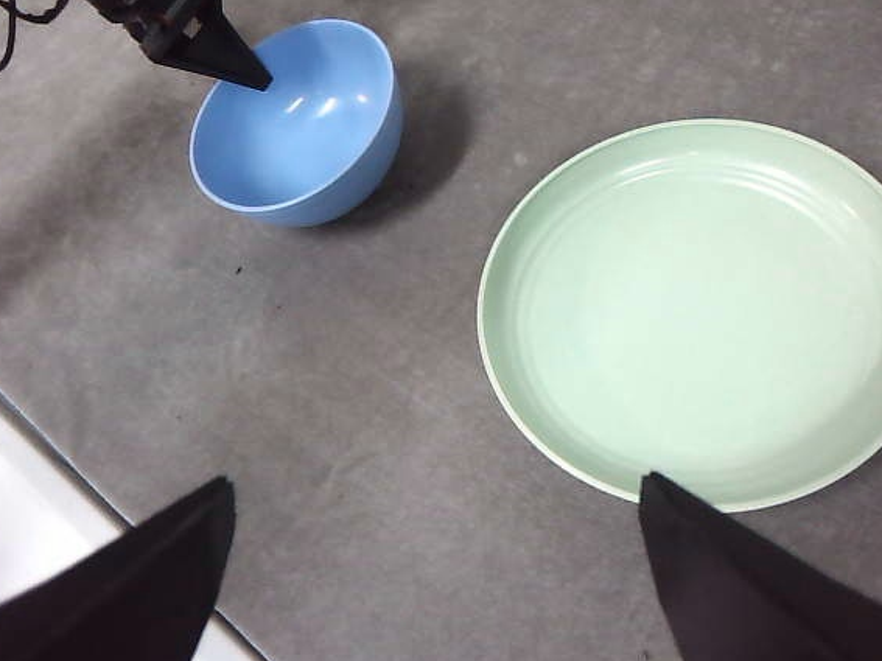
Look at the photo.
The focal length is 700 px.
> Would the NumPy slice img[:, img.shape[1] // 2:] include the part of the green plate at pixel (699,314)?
Yes
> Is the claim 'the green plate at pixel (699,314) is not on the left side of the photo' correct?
Yes
